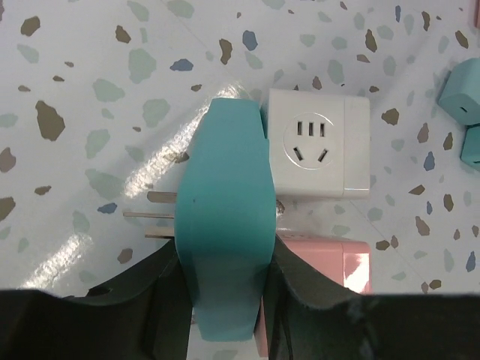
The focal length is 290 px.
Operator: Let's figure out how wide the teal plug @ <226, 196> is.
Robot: 32 millimetres
